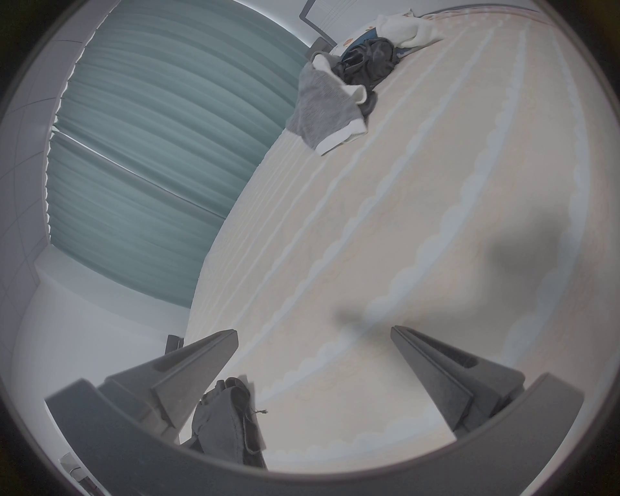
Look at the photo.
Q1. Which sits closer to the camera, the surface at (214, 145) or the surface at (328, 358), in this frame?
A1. The surface at (328, 358).

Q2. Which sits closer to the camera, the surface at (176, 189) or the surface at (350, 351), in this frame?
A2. The surface at (350, 351).

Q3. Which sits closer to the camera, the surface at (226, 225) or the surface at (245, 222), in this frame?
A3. The surface at (245, 222).

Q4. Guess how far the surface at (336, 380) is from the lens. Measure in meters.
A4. About 0.109 meters.

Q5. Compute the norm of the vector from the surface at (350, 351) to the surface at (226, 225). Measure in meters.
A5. About 1.052 meters.

